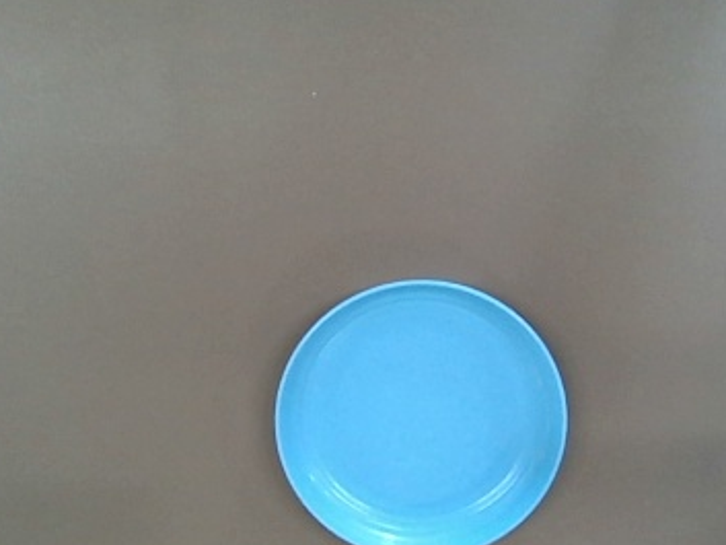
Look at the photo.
- depth to the surface at <570, 515> (cm): 56.3
- dist the surface at <702, 66> to the surface at <570, 515> (cm): 32.1
- depth of the surface at <700, 525> (cm): 56.1
- the surface at <439, 50> camera distance (cm): 53.4
- camera depth of the surface at <630, 439> (cm): 55.6
- viewer distance to the surface at <702, 66> (cm): 52.9
